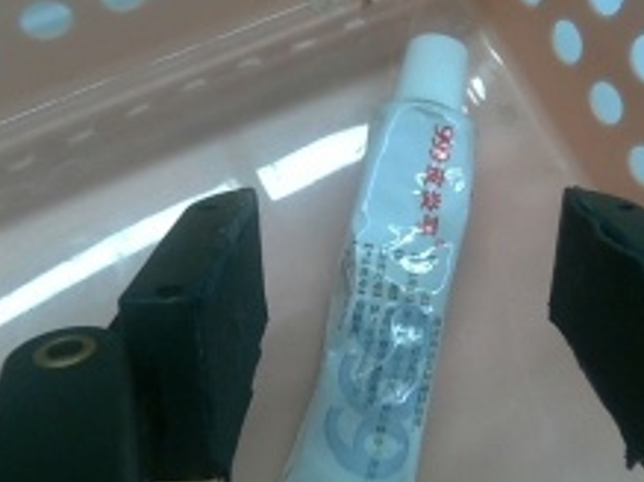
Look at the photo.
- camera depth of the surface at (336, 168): 139 mm
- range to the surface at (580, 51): 124 mm
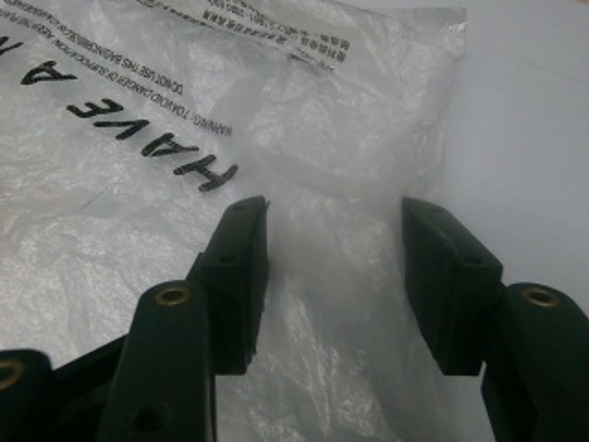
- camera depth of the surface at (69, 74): 119 mm
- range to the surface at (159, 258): 91 mm
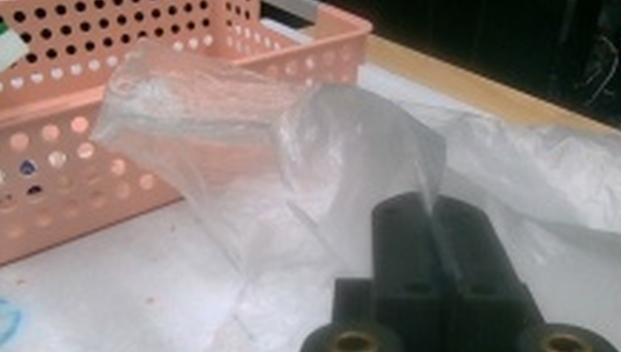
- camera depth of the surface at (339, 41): 414 mm
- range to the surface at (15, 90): 498 mm
